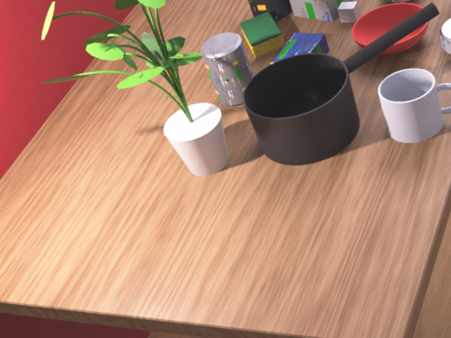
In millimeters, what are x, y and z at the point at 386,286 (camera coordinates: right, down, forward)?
(208, 152, 1204)

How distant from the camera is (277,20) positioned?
1.811 m

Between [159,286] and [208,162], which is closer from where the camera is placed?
[159,286]

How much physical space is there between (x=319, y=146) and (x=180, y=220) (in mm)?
242

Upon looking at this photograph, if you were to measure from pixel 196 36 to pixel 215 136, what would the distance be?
0.460 meters

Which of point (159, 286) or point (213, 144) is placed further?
point (213, 144)

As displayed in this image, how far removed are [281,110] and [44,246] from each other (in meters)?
0.449

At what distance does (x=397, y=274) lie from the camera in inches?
47.83

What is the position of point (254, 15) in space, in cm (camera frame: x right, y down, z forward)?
(5.6, -30.1, 182.8)

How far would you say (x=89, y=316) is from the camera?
1.350m

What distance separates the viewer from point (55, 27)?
180.9 centimetres

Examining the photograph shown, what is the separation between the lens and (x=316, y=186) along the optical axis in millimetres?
1398

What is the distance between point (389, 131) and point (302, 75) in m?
0.189

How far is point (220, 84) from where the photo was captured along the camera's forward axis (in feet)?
5.256

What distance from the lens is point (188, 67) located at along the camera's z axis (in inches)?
70.08

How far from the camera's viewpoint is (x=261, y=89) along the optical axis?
4.987ft

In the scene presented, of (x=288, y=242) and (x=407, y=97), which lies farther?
(x=407, y=97)
